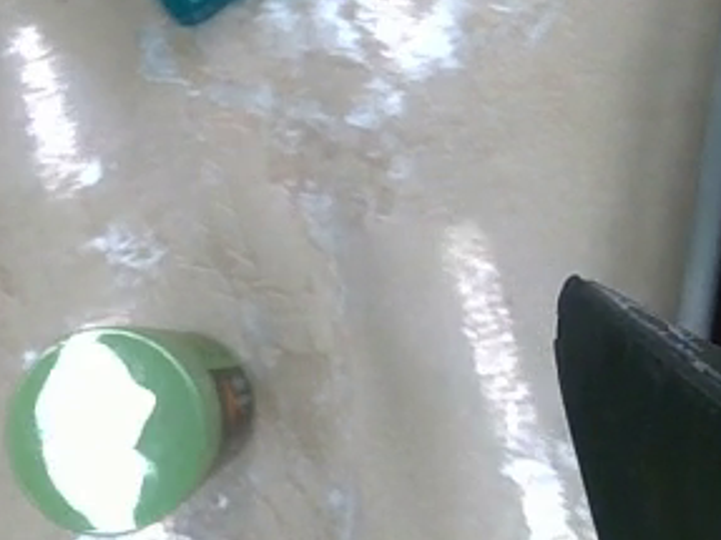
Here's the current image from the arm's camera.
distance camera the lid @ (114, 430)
235mm

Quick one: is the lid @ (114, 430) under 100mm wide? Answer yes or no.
yes

